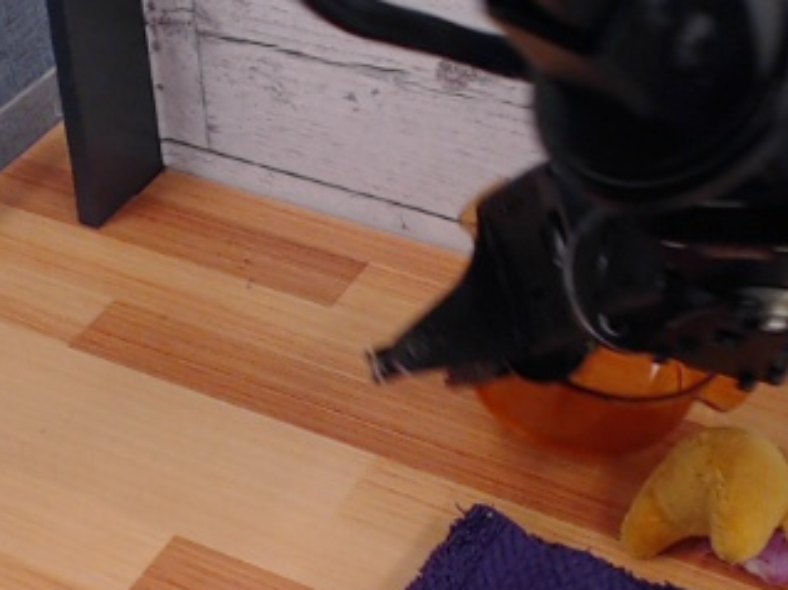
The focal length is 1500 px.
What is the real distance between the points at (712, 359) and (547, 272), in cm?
5.6
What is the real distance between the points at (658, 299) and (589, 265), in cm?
3.1
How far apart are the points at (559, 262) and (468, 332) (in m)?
0.036
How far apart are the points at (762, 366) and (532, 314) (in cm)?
7.5
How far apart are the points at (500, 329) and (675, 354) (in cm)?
6.4
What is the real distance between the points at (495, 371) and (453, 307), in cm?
2.8
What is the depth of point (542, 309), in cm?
40.4
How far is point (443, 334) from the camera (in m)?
0.407
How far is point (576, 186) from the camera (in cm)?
37.4
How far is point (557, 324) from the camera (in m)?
0.399
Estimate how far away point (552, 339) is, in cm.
40.5
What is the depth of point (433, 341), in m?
0.406
